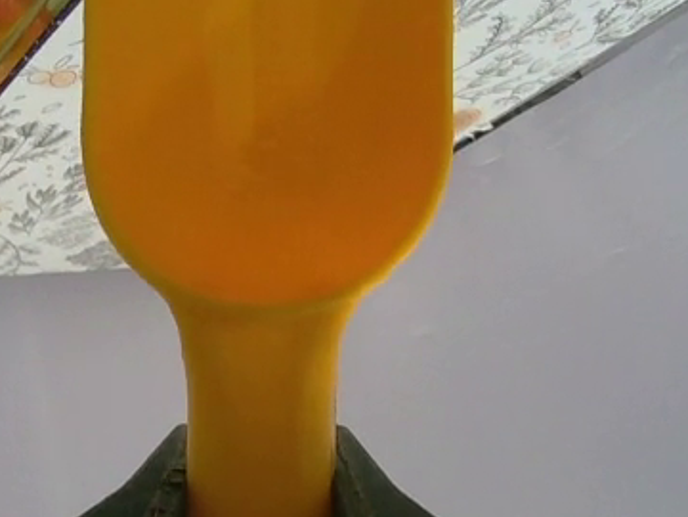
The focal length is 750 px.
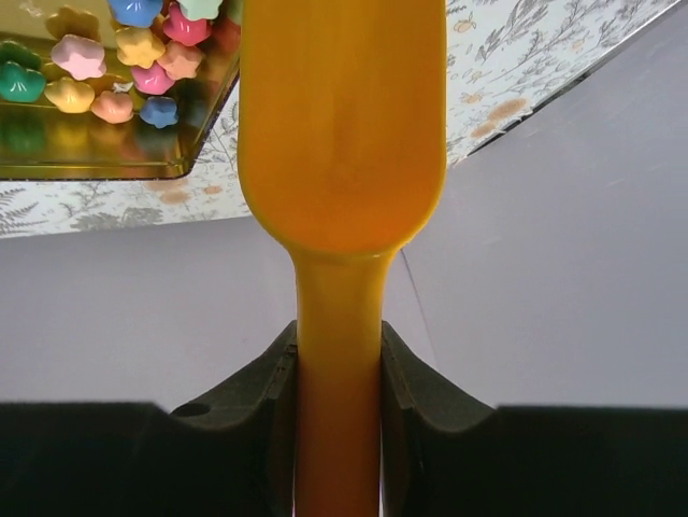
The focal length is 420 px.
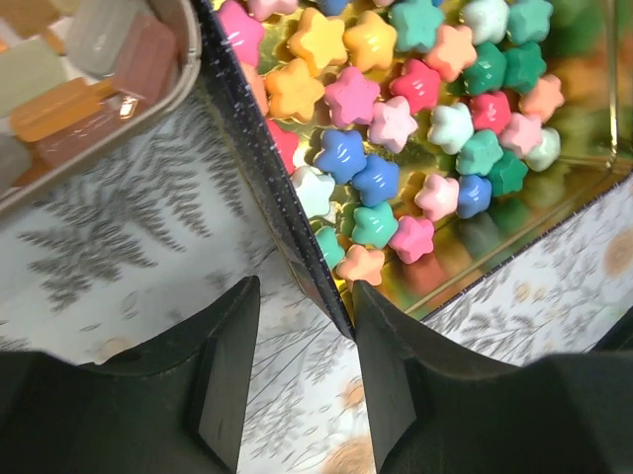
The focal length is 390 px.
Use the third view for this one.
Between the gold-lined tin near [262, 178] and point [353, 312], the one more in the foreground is the gold-lined tin near [262, 178].
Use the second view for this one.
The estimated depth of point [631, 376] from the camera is 45.3cm.
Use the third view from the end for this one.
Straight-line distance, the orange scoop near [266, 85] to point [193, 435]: 4.9cm.
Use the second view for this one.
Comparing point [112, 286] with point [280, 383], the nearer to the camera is point [280, 383].
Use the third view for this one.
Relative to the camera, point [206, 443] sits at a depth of 7.3cm.
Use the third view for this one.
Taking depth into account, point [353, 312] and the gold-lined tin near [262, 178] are 6.3cm apart.
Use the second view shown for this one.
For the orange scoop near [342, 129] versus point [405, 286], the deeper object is point [405, 286].
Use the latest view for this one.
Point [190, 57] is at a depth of 9.5cm.
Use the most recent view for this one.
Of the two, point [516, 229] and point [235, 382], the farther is point [516, 229].
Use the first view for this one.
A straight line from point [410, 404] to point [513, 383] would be 10.1cm long.
